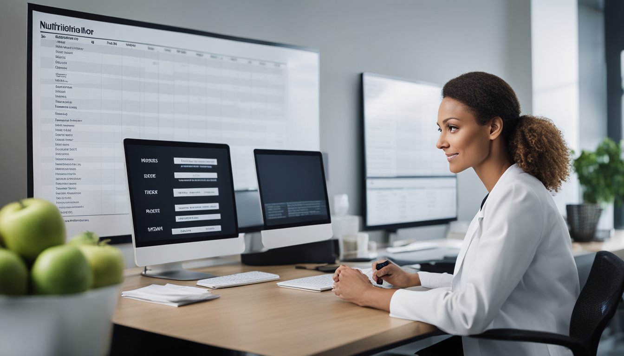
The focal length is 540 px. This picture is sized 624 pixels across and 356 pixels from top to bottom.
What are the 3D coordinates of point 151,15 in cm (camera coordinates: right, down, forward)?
(-67, -68, 226)

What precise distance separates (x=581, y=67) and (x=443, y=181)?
180cm

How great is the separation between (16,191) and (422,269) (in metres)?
1.59

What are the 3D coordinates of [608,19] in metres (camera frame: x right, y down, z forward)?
(2.45, -1.31, 4.48)

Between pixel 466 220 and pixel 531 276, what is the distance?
2329mm

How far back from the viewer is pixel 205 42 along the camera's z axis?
2.35 metres

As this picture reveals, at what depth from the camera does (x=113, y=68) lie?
81.9 inches

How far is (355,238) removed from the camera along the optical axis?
2.58 m

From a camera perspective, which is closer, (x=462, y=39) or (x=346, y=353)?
(x=346, y=353)

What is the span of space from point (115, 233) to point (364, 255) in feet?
3.75

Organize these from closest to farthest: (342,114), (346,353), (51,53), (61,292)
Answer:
(61,292) < (346,353) < (51,53) < (342,114)

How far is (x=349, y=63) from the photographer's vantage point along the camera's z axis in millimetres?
3021

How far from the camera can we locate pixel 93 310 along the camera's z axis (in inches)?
28.4

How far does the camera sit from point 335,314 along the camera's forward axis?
1.40m

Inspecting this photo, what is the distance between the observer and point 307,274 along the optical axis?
6.77ft

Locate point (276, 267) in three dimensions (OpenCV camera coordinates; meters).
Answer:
(-0.15, 0.37, 2.24)

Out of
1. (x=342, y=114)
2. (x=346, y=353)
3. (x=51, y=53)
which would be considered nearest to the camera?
(x=346, y=353)

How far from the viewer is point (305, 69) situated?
8.96ft

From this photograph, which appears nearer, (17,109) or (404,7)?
(17,109)

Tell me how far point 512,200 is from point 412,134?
1.95m

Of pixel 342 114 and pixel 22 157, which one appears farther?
pixel 342 114

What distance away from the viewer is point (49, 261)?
711mm

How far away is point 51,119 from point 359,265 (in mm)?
1324
